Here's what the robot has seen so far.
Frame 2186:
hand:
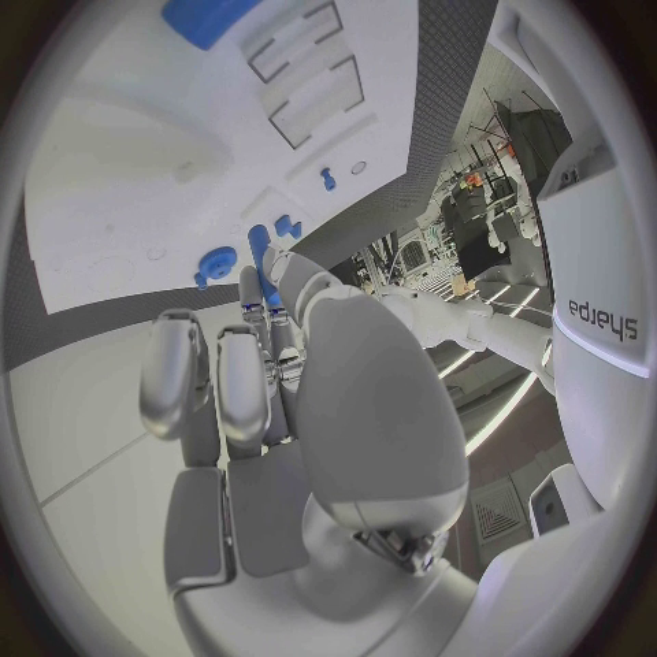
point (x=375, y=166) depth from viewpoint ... 210 millimeters.
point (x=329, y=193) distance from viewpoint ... 231 millimeters.
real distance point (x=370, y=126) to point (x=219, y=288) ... 361 millimeters.
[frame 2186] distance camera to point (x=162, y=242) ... 146 millimeters.
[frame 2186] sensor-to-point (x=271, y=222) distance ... 234 millimeters.
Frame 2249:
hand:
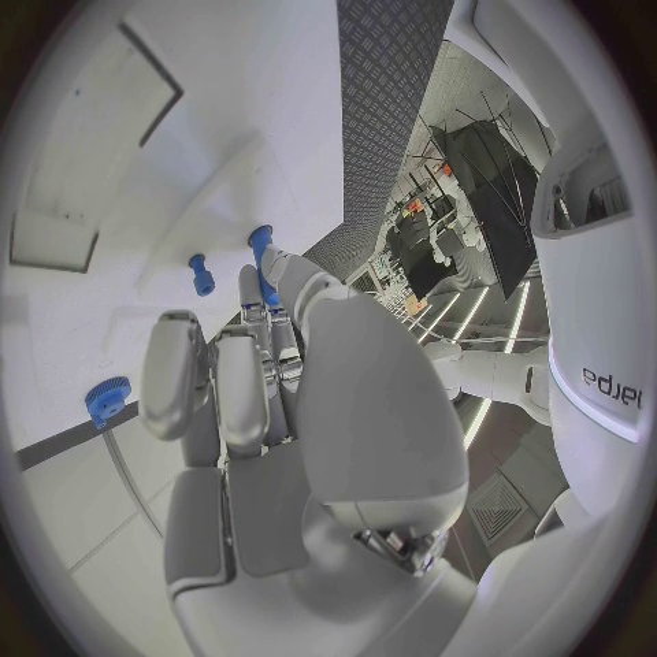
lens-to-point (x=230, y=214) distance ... 94 millimeters.
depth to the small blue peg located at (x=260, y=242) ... 122 millimeters.
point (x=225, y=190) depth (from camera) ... 79 millimeters.
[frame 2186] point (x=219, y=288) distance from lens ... 360 millimeters.
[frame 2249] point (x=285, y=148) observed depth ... 84 millimeters.
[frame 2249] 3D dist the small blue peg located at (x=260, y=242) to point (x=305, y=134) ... 65 millimeters.
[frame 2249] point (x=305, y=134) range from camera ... 83 millimeters.
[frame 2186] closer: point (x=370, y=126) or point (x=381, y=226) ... Point (x=370, y=126).
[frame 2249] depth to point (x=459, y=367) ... 351 millimeters.
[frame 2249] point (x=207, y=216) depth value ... 83 millimeters.
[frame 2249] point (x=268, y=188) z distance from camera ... 100 millimeters.
